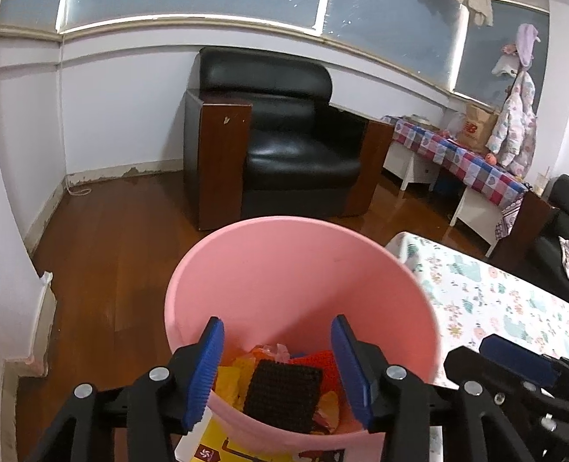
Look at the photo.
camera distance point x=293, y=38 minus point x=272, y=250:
1082 millimetres
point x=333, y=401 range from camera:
272 millimetres
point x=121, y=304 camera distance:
741 millimetres
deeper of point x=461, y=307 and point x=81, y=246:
point x=81, y=246
